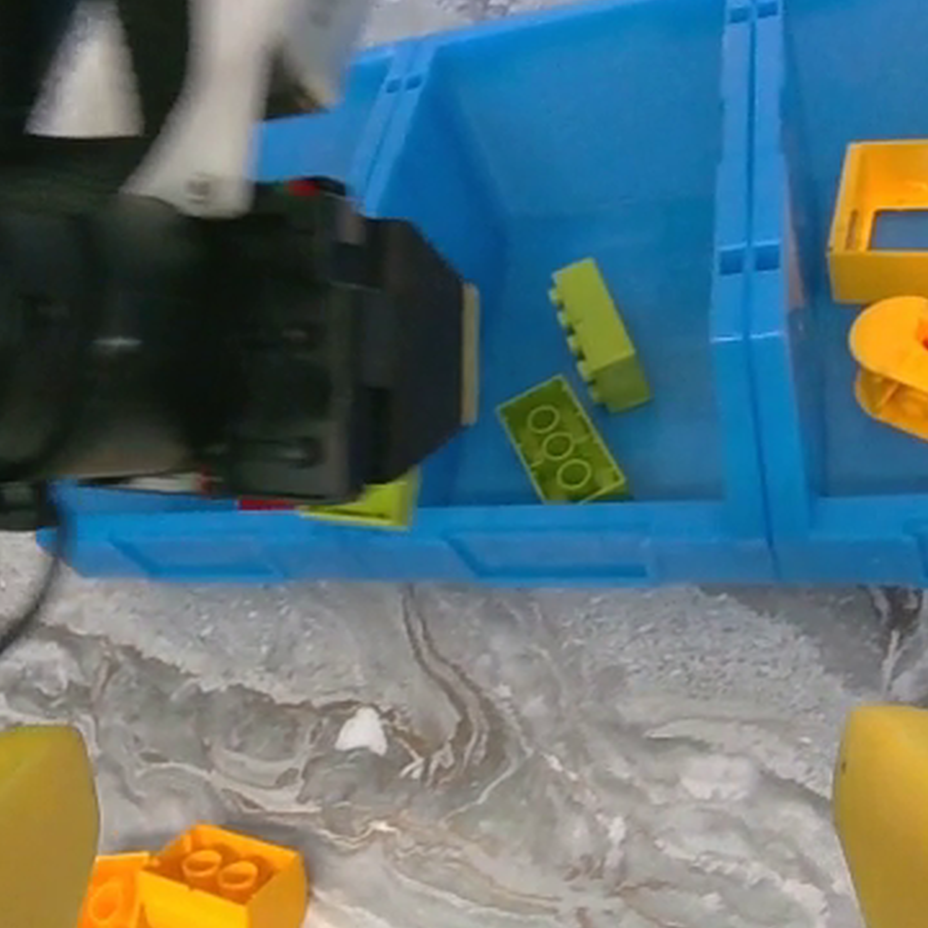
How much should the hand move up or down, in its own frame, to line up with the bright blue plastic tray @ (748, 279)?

0.030 m down

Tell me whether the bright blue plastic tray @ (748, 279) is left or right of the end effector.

Right

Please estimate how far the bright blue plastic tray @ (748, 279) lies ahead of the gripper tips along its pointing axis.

Approx. 0.220 m

